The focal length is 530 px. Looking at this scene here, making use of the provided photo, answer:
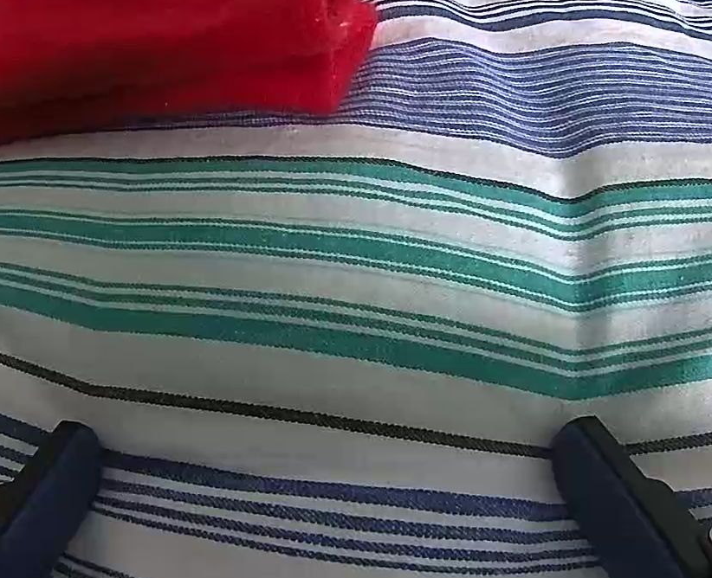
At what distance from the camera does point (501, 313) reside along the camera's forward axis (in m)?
0.10

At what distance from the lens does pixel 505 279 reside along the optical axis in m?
0.10

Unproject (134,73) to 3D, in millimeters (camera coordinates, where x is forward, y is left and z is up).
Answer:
(126, 59, 58)

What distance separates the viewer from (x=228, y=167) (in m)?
0.12

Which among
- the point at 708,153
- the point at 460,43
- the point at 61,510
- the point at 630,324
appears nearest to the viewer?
the point at 61,510

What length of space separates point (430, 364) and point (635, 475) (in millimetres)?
42

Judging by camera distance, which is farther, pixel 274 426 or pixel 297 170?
pixel 297 170

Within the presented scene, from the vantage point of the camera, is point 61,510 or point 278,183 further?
point 278,183

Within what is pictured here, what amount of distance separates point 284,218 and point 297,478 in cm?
5.6

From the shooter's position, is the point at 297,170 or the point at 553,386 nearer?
the point at 553,386

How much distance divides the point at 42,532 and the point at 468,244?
9.7 cm

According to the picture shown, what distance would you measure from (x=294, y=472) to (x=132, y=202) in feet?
0.25

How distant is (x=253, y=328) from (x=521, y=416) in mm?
53

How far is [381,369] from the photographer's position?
0.309 feet

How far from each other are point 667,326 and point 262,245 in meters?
0.09

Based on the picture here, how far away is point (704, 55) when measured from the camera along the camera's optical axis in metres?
0.14

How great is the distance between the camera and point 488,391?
0.09 m

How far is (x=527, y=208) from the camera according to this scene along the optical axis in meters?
0.11

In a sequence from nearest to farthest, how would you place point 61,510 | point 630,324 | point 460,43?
point 61,510 < point 630,324 < point 460,43

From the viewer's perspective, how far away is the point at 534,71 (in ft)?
0.48

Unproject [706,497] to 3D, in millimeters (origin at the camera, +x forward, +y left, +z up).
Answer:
(75, -63, -38)

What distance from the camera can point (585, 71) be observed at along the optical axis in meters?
0.14

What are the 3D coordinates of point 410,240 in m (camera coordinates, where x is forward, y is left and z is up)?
(0.110, -0.011, 0.010)
